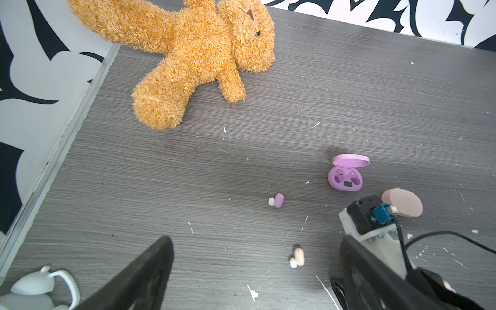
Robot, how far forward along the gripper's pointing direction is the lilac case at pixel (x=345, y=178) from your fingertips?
18.9cm ahead.
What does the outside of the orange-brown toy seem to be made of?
Fluffy plush fabric
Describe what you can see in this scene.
A grey, wood-grained surface holds a fluffy orange-brown stuffed toy near the top and a few small items toward the right, including an open lilac case, a rounded beige object and small purple and beige pieces. Dark gripper fingers show at the bottom, with a small device and a black cable on the right. A white object with a curved handle or loop is partly visible in the bottom left corner, and black-and-white patterned panels border the surface.
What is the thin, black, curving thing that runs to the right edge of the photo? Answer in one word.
Cable
